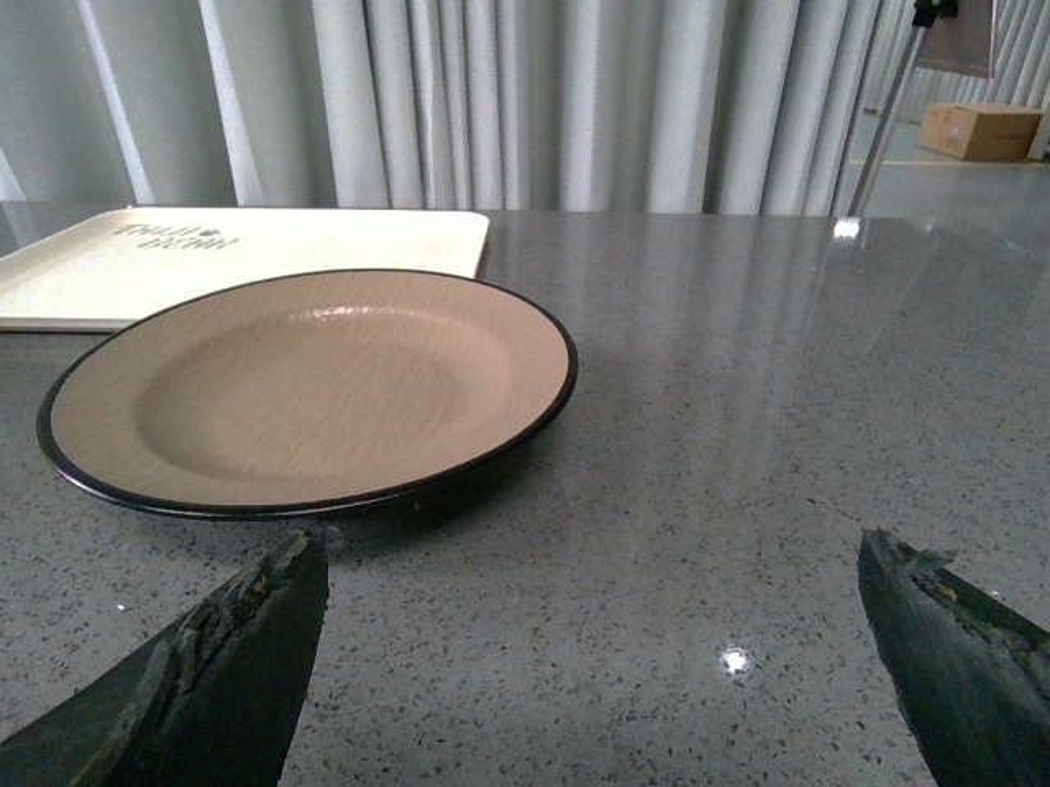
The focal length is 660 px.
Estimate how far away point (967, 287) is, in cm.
52.1
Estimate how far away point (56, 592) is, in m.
0.24
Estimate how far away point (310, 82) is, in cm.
67.9
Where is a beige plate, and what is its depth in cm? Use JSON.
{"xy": [314, 386], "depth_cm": 33.1}
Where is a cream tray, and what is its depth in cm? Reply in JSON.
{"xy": [248, 253], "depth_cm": 56.9}
